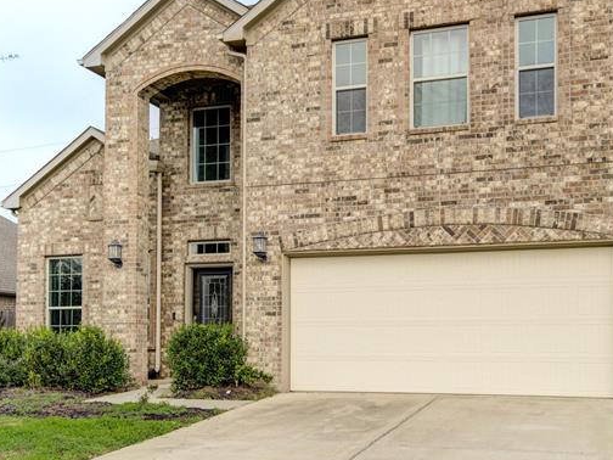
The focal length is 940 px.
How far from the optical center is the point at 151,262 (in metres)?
17.7

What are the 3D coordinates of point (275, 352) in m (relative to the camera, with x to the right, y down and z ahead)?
(-0.51, 1.98, 15.33)

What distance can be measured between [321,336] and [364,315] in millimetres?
792

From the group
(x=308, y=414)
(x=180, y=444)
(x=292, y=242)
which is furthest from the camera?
(x=292, y=242)

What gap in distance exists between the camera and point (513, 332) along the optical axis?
1420cm

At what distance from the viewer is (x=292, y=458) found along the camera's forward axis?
9.51m

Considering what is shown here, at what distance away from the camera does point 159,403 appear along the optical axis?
13912 millimetres

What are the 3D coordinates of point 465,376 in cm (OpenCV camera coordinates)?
(240, 221, 1445)

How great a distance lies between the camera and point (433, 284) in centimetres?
1462

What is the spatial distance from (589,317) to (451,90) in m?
3.98

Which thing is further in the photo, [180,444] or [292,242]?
[292,242]

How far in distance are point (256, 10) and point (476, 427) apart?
26.2ft

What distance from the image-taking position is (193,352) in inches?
596

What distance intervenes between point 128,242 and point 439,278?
575 centimetres

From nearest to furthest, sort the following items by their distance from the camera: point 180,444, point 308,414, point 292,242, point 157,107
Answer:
point 180,444 → point 308,414 → point 292,242 → point 157,107

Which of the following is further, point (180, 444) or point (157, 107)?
point (157, 107)

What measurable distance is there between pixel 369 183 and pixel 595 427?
536 centimetres

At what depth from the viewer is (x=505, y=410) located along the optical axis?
1261 centimetres

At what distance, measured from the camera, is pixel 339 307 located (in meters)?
15.2

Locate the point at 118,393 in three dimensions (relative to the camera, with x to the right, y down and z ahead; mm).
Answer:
(-3137, 2723, 15722)

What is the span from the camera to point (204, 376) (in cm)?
1505

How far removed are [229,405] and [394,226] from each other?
147 inches

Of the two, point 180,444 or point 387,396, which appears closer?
point 180,444
